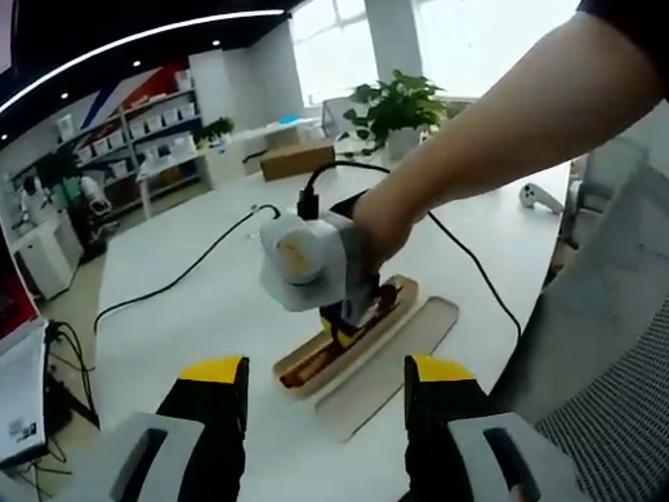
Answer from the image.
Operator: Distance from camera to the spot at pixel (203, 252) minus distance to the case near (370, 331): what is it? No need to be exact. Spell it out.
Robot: Twenty-nine centimetres.
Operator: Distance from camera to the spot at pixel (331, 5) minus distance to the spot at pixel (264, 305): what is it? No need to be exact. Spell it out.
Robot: Two hundred twenty-four centimetres.
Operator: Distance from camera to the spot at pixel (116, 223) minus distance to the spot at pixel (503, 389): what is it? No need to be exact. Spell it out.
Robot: Three hundred forty centimetres.
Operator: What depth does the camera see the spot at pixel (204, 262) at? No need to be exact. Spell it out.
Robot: Fifty-nine centimetres.
